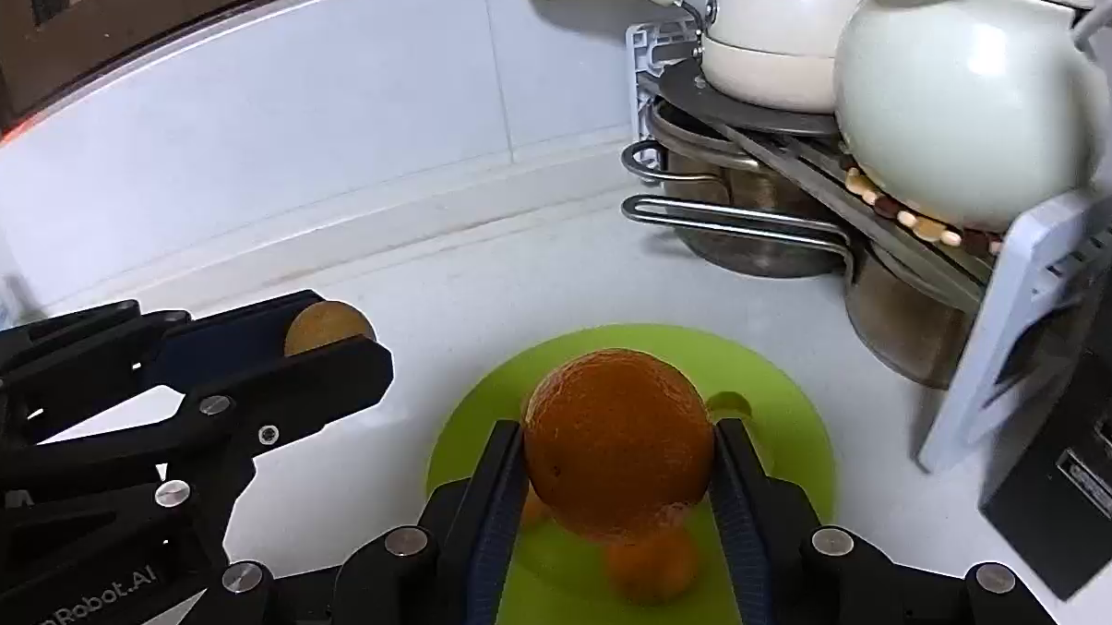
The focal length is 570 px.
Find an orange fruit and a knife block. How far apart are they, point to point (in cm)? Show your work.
Orange fruit: pixel (616, 430), depth ≈ 9.8 cm
Knife block: pixel (1094, 455), depth ≈ 18.3 cm
Offset in the image plane ≈ 22.5 cm
Depth offset = 18.3 - 9.8 = 8.5 cm
Straight-line distance = sqrt(offset in the image plane^2 + depth offset^2) = sqrt(22.5^2 + 8.5^2) = 24.1 cm
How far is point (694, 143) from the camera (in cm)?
39.4
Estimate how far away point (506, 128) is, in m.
0.517
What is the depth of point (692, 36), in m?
0.487
